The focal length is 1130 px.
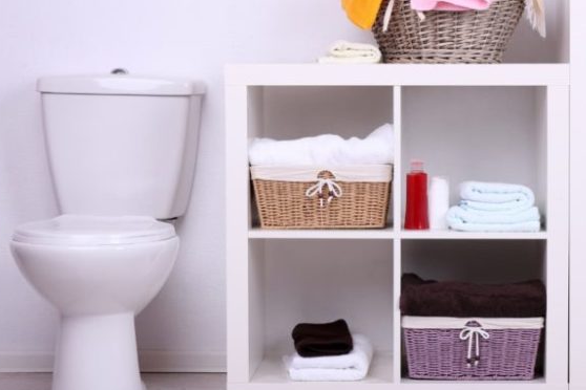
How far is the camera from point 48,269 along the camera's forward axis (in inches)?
99.1

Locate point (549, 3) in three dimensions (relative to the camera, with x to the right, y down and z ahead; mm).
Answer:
(675, -504, 2947)

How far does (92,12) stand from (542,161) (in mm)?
1268

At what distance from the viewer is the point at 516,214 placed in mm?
2671

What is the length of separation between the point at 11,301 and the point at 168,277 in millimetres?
498

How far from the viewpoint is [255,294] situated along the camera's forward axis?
286 centimetres

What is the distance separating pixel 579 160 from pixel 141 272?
3.44 ft

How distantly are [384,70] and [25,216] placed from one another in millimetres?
1121

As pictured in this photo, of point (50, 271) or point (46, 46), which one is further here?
point (46, 46)

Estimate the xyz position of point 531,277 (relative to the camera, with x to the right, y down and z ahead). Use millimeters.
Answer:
(640, 221, 3007)

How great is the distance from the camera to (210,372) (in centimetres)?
310

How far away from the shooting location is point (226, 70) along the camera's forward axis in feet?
8.76

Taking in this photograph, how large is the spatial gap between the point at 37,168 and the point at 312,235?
87 centimetres

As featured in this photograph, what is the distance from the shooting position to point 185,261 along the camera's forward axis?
311 centimetres

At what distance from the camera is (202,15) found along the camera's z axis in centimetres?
305

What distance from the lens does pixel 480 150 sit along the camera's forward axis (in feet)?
9.87

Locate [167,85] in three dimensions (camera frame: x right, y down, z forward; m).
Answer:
(-0.32, -0.28, 2.89)

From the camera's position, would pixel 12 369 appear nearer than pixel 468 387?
No

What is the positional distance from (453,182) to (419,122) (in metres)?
0.19

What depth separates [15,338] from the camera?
125 inches
